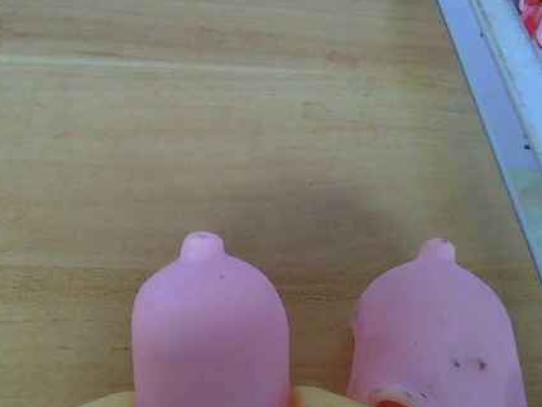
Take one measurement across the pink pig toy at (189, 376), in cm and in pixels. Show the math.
Physical size: about 2.5 cm
Opposite edges: (135, 374), (290, 382)
Apparent size = sqrt((290 - 135)^2 + (382 - 374)^2) = 155 px
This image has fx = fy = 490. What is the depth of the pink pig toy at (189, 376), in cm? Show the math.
Distance = focal length * physical size / apparent size = 490 * 2.5 / 155 = 7.9 cm
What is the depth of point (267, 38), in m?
0.162
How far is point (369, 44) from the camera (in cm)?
16.4
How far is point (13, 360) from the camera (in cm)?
10.4
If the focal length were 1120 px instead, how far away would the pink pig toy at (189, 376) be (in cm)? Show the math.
Distance = focal length * physical size / apparent size = 1120 * 2.5 / 155 = 18.1 cm
